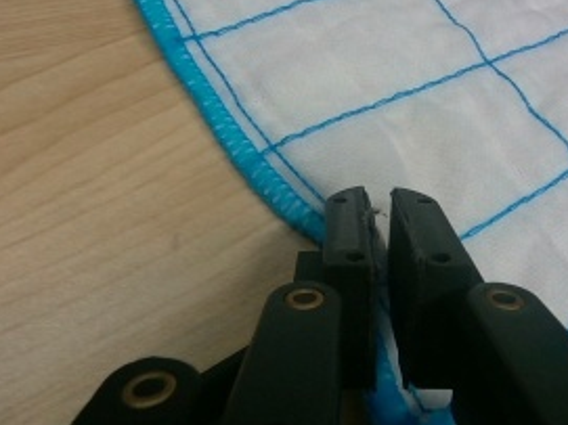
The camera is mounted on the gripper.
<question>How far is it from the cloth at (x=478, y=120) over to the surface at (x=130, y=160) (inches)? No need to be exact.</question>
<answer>Approximately 4 in.</answer>
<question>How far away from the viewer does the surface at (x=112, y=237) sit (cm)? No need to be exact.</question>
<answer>Close to 11 cm.</answer>
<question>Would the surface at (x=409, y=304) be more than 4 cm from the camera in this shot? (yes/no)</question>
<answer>Yes.</answer>
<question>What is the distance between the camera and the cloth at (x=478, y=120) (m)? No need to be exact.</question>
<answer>0.14 m or so.</answer>
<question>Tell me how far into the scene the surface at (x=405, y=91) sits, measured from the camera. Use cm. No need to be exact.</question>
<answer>Approximately 14 cm.</answer>
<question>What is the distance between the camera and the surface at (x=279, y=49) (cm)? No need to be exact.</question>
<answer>I'd say 15 cm.</answer>
